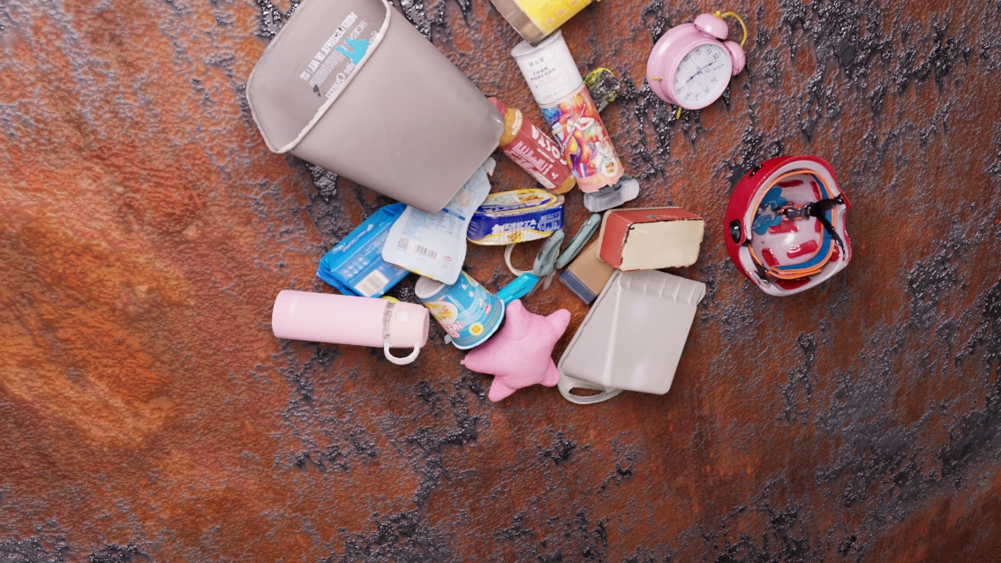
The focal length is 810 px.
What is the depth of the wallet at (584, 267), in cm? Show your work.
Edges: (558, 278), (599, 239)
True size across the line of sight ≈ 9.1 cm
Size in the image = √((599 − 558)² + (278 − 239)²) = 57 px
Depth = focal length × true size ÷ size in the image = 810 × 9.1 ÷ 57 = 129.3 cm
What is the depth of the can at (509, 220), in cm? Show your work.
Edges: (469, 222), (563, 210)
True size across the line of sight ≈ 13.4 cm
Size in the image = √((563 − 469)² + (222 − 210)²) = 95 px
Depth = focal length × true size ÷ size in the image = 810 × 13.4 ÷ 95 = 114.3 cm
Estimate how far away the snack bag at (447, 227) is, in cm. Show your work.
Edges: (488, 157), (442, 283)
True size across the line of sight ≈ 17.7 cm
Size in the image = √((488 − 442)² + (283 − 157)²) = 134 px
Depth = focal length × true size ÷ size in the image = 810 × 17.7 ÷ 134 = 107.0 cm
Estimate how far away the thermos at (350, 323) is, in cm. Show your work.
Edges: (272, 310), (427, 337)
True size across the line of sight ≈ 21.1 cm
Size in the image = √((427 − 272)² + (337 − 310)²) = 157 px
Depth = focal length × true size ÷ size in the image = 810 × 21.1 ÷ 157 = 108.9 cm
